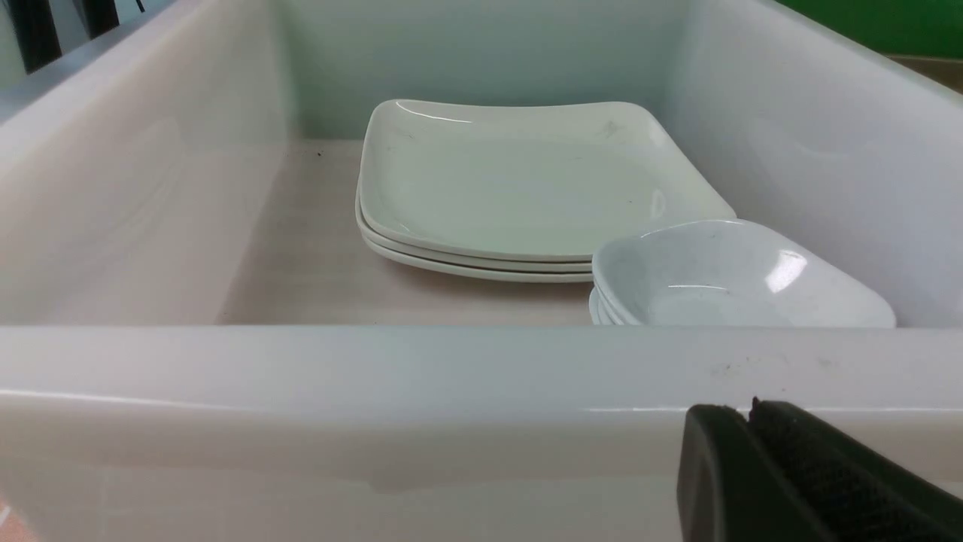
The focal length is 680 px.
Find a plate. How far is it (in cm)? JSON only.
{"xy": [499, 183], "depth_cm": 50.0}
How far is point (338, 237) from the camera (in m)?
0.46
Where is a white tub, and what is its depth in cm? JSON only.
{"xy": [195, 431], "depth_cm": 12.5}
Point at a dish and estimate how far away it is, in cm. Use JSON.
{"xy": [710, 272], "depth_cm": 37.9}
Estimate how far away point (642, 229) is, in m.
0.46
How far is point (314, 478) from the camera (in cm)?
13.4
